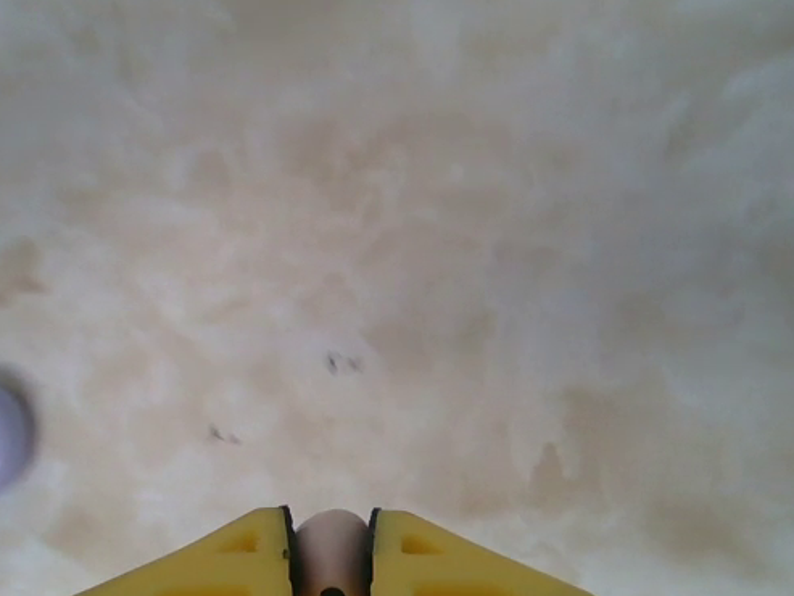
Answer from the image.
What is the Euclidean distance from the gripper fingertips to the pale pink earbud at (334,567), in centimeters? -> It's 1.2 cm.
